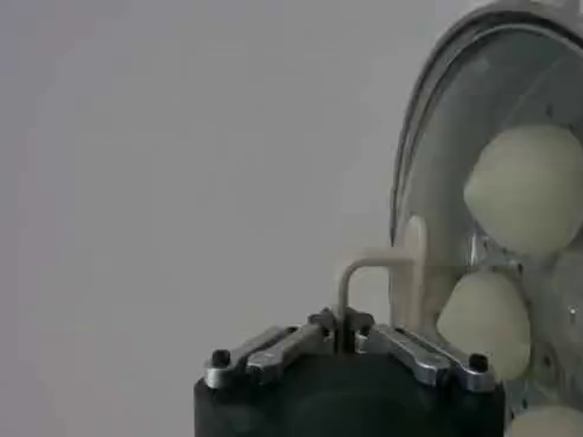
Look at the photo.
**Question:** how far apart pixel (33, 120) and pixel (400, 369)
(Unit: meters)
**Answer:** 0.573 meters

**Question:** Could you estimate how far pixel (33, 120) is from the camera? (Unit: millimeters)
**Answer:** 529 millimeters

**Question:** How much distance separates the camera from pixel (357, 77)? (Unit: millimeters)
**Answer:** 519 millimeters

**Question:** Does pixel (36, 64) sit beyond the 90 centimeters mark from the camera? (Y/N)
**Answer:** N

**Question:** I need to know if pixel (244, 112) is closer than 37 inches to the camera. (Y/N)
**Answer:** Y

